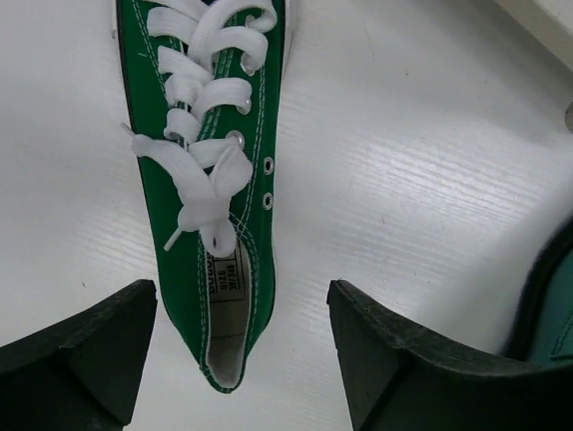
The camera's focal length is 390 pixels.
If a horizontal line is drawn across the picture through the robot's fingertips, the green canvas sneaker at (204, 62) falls above it.
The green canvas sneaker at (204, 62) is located 92 millimetres from the end effector's fingertips.
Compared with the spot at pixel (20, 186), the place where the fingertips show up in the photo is lower.
